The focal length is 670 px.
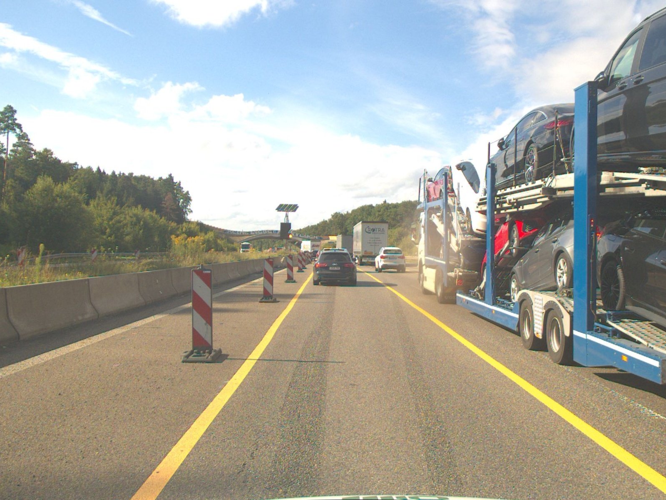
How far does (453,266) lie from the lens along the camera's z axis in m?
17.8

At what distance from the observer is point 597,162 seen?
26.0ft

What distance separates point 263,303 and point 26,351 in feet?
31.1

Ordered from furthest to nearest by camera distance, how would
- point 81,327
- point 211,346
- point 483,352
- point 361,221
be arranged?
point 361,221, point 81,327, point 483,352, point 211,346

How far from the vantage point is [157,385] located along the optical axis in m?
7.46

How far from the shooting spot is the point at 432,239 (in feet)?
70.6

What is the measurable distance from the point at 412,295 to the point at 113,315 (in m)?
10.5

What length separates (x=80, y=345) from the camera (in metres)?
10.6

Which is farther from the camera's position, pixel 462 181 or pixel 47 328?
pixel 462 181

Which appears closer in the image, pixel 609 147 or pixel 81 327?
pixel 609 147

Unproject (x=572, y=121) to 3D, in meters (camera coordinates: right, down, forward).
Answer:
(3.73, -1.90, 10.30)

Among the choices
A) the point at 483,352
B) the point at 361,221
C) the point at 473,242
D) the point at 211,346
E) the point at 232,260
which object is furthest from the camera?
the point at 361,221

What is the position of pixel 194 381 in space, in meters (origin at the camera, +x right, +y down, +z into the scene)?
(-1.63, 1.48, 8.01)

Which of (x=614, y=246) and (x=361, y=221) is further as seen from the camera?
(x=361, y=221)

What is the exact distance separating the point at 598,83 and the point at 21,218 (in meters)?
64.3

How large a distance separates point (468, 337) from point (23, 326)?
7566 millimetres

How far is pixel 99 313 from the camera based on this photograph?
1455 centimetres

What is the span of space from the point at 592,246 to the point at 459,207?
895 centimetres

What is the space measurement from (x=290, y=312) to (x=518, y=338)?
20.2 feet

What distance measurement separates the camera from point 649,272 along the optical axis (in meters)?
7.78

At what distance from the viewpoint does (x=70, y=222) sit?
63231 mm

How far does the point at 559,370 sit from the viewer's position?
862 cm

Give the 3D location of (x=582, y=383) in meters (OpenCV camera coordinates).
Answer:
(2.93, 1.50, 7.78)
